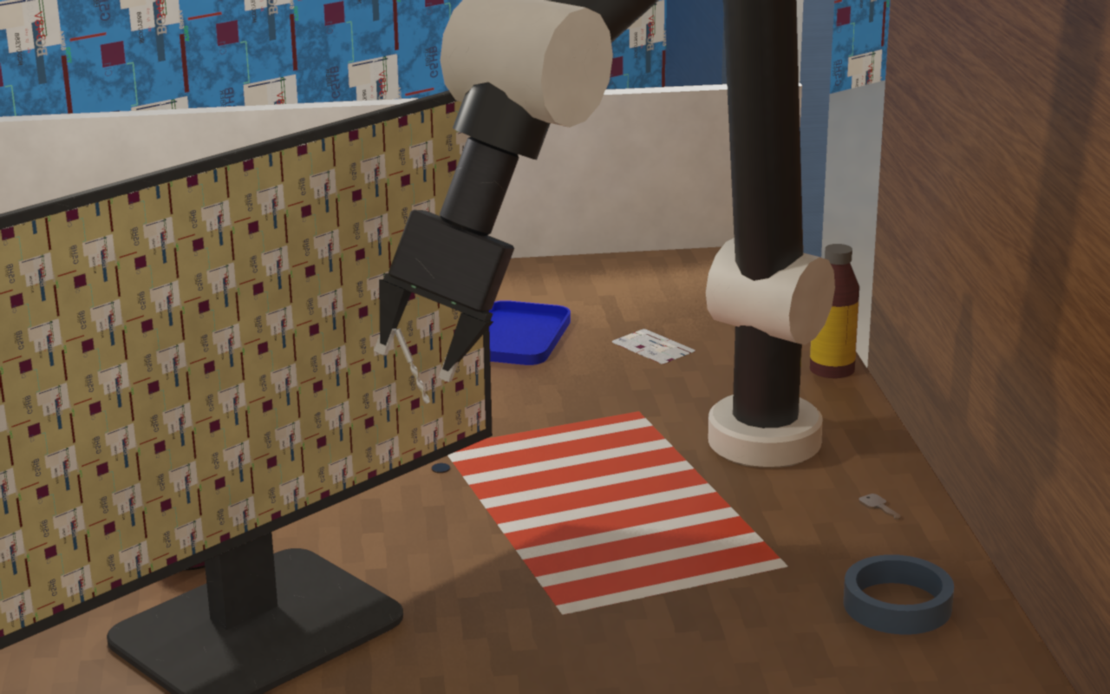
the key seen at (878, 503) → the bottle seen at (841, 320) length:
0.30 m.
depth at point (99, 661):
1.65 m.
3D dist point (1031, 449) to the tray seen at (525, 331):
0.60 m.
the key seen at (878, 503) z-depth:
1.88 m.
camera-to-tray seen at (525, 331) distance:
2.27 m.
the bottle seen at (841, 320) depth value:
2.12 m.
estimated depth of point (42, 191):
2.38 m.
